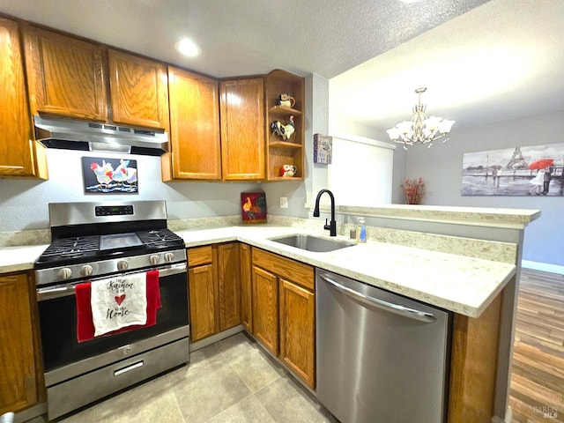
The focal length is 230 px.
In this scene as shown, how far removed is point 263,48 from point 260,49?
0.03 metres

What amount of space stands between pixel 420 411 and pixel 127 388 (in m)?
1.70

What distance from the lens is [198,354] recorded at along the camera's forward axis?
182 cm

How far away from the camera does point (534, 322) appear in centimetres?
223

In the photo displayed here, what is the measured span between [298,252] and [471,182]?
459 centimetres

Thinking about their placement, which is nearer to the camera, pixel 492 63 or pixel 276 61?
pixel 276 61

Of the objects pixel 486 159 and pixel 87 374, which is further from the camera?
pixel 486 159

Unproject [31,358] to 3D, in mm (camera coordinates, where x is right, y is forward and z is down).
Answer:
(-1361, 1271, 797)

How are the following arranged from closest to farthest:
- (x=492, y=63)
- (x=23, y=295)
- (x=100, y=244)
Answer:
(x=23, y=295)
(x=100, y=244)
(x=492, y=63)

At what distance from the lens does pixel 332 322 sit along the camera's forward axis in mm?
1201

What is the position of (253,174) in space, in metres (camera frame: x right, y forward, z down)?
(-0.26, 2.14, -0.33)

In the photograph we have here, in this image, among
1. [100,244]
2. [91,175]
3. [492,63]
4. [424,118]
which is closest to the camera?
[100,244]

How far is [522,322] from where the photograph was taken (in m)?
2.23

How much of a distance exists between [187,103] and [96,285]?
1492 mm

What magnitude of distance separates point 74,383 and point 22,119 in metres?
1.59

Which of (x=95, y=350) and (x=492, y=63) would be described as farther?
(x=492, y=63)

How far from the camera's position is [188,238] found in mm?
1805

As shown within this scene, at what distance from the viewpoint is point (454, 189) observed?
4.60m

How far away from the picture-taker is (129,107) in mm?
1709

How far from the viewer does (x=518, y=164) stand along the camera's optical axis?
12.6 ft

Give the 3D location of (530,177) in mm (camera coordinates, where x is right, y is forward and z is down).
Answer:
(3948, 3727, -540)

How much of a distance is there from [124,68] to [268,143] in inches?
46.0

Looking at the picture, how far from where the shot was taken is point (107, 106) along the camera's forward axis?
5.36 ft
